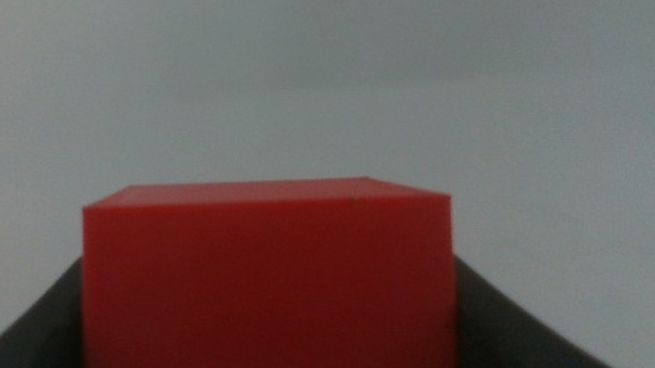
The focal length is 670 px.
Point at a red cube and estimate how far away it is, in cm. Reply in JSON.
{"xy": [272, 285], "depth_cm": 9.6}
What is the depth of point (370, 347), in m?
0.10
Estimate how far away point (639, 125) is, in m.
0.26
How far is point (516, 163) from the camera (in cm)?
25.3
